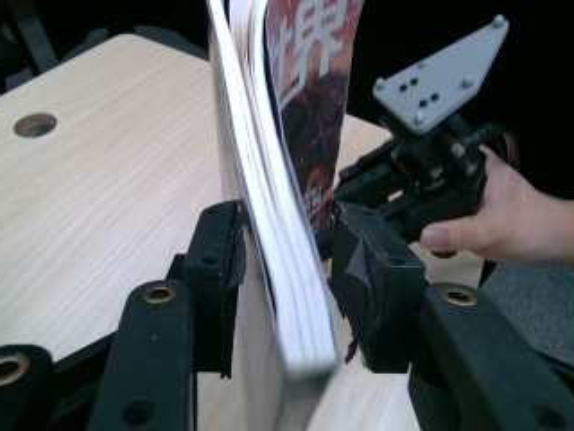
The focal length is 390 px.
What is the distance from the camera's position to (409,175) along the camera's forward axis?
0.27m

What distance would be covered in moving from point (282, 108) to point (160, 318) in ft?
0.44

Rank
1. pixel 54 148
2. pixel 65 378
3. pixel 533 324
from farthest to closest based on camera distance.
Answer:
pixel 533 324 > pixel 54 148 > pixel 65 378

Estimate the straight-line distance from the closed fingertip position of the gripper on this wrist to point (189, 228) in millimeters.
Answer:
283

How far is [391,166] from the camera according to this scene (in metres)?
0.29

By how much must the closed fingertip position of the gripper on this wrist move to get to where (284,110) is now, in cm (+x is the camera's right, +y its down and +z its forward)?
(-0.2, -5.6, 6.6)

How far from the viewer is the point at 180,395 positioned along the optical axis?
0.05 metres

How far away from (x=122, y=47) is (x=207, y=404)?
541 millimetres

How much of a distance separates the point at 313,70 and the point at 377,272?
0.13 meters

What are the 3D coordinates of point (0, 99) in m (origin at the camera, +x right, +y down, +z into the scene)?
(-0.371, -0.150, 0.473)

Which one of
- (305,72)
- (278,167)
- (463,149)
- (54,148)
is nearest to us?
(278,167)

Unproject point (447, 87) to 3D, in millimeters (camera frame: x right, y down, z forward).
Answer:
(89, -71, 224)

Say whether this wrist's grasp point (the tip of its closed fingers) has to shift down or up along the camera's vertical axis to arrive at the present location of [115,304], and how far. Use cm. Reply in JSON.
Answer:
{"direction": "down", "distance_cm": 6.8}

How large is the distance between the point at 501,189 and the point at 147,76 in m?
0.47

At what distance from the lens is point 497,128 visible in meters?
0.23

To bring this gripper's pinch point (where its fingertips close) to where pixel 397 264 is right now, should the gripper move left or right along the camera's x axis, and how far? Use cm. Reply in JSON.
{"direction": "right", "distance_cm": 2.1}

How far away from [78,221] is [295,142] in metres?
0.27

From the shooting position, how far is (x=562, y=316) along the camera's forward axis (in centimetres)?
113.3

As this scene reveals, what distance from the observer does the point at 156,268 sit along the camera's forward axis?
34.6 centimetres

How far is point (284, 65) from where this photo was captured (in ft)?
0.53

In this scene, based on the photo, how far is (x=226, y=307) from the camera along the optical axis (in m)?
0.08

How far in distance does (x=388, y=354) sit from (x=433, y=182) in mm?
192

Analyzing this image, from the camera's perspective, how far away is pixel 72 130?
1.478 feet

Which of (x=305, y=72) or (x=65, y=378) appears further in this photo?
(x=305, y=72)

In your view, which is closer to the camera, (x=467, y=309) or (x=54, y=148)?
(x=467, y=309)

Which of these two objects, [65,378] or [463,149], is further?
[463,149]

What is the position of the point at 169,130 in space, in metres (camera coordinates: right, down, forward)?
(-0.146, -0.105, 0.471)
